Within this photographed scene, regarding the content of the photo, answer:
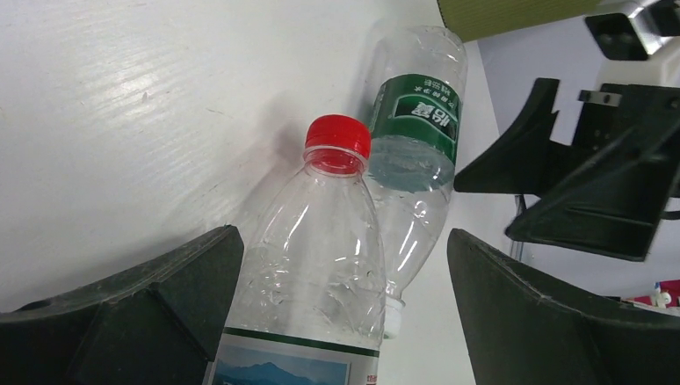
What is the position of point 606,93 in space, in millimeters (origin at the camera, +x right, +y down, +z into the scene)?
(196, -73, 270)

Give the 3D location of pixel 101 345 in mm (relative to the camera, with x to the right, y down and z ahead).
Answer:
(-44, 28, 71)

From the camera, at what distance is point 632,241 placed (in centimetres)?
22.2

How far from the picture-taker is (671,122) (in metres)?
0.200

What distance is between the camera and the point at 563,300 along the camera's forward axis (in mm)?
75

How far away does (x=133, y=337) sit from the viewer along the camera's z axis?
8.1 centimetres

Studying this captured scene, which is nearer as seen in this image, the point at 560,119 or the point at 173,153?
the point at 173,153

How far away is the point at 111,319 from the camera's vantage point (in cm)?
7.4

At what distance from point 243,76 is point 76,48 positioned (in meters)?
0.072

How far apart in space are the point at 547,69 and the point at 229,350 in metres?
0.666

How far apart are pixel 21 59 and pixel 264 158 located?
9.8 cm

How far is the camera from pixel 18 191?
112mm

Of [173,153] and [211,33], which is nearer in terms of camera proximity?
[173,153]

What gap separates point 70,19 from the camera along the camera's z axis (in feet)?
0.419

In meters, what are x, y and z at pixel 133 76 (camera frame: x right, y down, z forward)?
(-0.076, -0.043, 0.143)

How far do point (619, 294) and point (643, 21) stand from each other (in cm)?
80.3

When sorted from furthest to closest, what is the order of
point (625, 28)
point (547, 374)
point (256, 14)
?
point (625, 28)
point (256, 14)
point (547, 374)

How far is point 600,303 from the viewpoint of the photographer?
7.4 cm

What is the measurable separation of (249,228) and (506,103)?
617 millimetres

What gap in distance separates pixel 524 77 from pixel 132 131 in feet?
2.135

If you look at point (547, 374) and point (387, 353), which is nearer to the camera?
point (547, 374)

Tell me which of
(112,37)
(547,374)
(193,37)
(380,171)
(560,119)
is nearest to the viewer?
(547,374)

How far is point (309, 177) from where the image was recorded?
181 mm
